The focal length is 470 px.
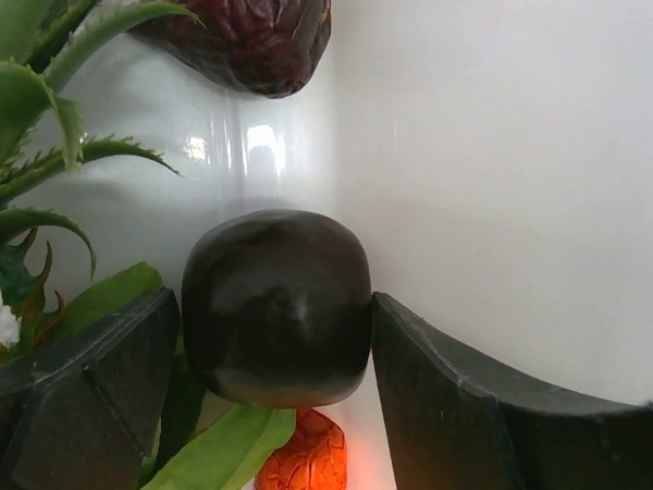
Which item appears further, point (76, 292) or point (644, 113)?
point (644, 113)

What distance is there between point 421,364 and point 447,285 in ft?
0.415

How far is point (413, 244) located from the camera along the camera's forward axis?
20.2 centimetres

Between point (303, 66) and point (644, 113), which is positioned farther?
point (644, 113)

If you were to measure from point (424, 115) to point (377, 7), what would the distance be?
0.045 meters

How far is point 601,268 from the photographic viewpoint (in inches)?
9.51

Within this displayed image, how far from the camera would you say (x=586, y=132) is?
0.226 metres

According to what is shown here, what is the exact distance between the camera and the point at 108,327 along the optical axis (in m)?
0.103

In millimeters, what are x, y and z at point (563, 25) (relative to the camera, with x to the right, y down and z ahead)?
(100, -93, 209)

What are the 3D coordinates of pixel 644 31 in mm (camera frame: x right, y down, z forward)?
(138, -93, 217)

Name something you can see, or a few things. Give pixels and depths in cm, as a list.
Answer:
- green pod (216,460): 14.9 cm
- orange-red wrinkled fruit (305,468): 16.6 cm
- dark red wrinkled fruit (254,29): 12.0 cm
- dark purple round fruit (275,307): 12.6 cm

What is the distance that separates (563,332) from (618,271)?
39 mm

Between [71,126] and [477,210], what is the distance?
17.3 centimetres

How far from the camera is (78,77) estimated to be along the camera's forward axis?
140mm

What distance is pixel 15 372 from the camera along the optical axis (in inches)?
3.00

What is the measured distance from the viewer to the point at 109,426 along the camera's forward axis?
0.301ft

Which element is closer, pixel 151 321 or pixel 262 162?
pixel 151 321

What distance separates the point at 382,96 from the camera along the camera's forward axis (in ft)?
0.600
